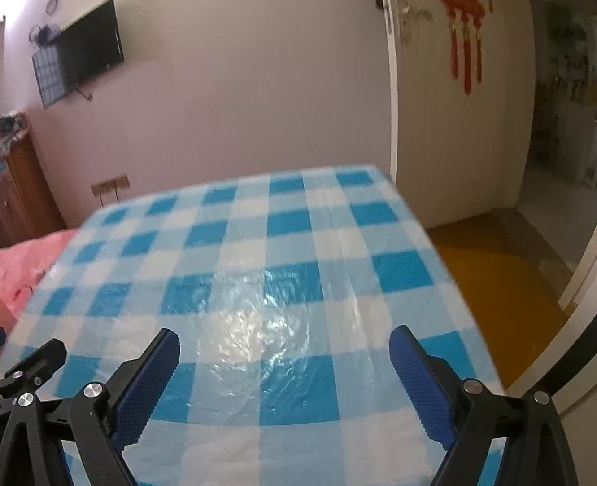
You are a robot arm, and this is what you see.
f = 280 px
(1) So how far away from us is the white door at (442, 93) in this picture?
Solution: 35.0 in
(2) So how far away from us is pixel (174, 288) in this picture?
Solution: 11.0 in
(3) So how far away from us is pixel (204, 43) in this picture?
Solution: 41.0 in
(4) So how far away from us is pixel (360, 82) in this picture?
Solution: 46.7 in
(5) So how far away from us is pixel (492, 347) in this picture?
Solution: 30.6 in
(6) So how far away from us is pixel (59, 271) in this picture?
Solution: 13.0 in
